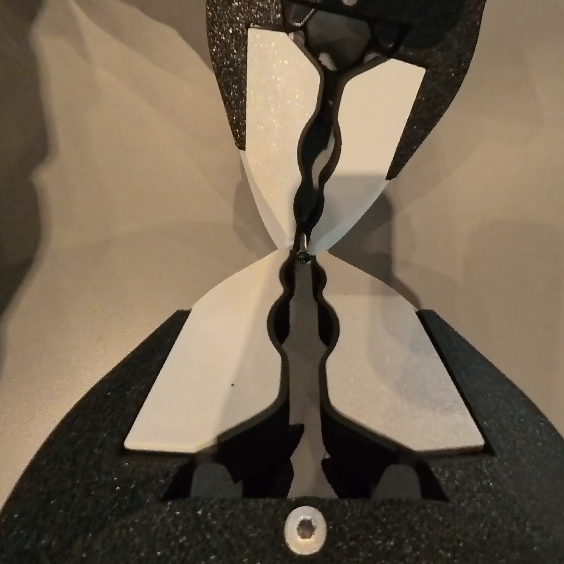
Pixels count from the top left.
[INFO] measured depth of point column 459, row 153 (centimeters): 20
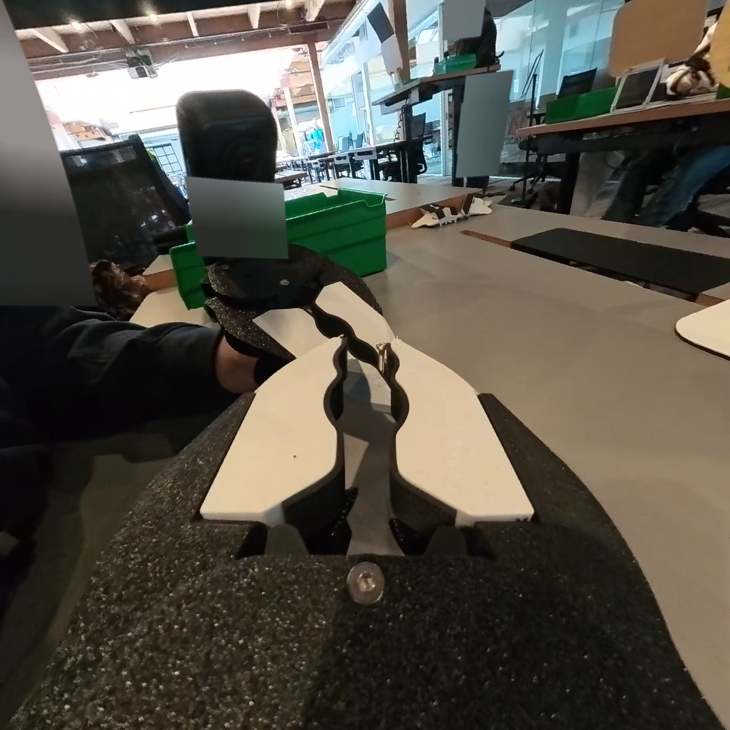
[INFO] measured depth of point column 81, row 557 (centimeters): 18
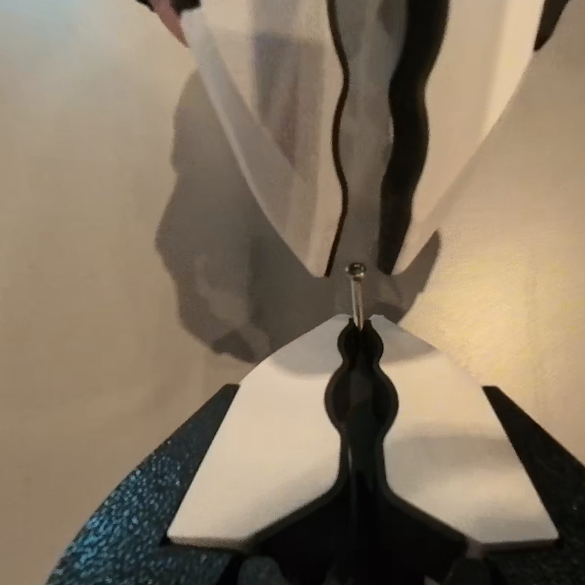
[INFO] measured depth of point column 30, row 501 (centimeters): 15
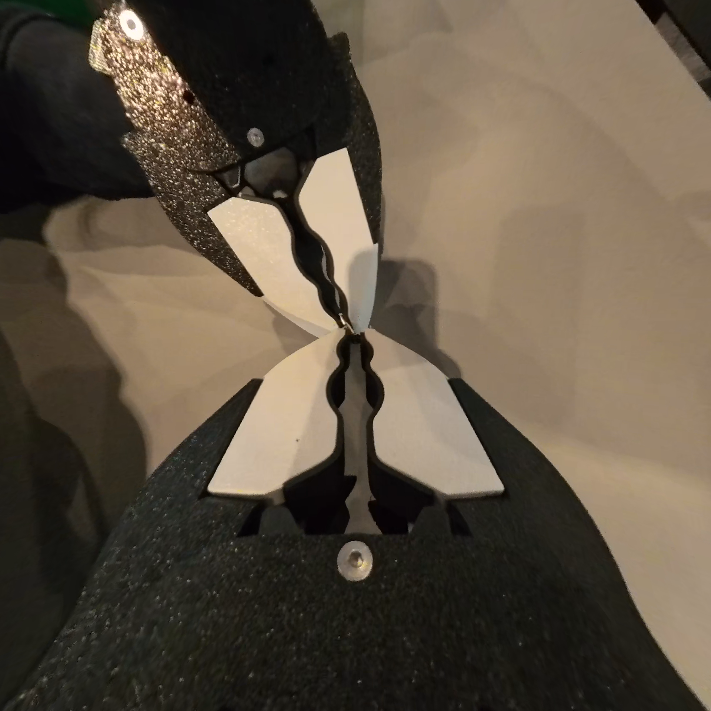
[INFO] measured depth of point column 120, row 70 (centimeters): 10
